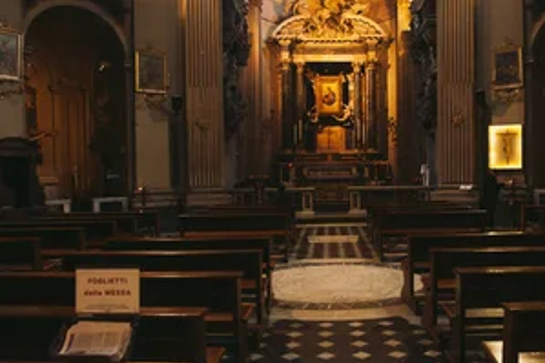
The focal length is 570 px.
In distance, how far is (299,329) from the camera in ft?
20.5

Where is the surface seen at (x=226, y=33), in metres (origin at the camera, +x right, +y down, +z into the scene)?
(-1.26, -4.32, 16.97)

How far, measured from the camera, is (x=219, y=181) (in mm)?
15539

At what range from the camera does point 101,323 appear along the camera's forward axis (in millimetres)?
2758

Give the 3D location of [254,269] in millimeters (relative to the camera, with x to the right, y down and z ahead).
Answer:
(-161, 871, 5678)

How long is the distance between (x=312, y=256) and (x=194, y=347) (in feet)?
25.8

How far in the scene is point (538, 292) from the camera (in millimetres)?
4093

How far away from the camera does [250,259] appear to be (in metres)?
5.67

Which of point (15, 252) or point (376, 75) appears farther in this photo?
point (376, 75)

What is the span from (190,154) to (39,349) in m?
12.2

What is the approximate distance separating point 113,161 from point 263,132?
832cm

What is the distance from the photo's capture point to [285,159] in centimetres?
2283

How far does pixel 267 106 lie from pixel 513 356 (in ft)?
68.8

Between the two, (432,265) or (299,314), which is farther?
(299,314)

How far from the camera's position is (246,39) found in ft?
63.9

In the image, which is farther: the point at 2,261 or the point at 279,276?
the point at 279,276

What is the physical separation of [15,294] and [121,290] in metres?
2.07

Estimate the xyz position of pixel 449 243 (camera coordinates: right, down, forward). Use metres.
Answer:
(1.96, 0.68, 6.05)

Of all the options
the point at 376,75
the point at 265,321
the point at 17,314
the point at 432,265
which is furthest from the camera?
the point at 376,75

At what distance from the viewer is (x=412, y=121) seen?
861 inches

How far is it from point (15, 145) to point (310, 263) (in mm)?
6103

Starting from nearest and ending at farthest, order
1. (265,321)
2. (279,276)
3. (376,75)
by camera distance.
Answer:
(265,321) < (279,276) < (376,75)

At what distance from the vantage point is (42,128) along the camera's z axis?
16450 millimetres
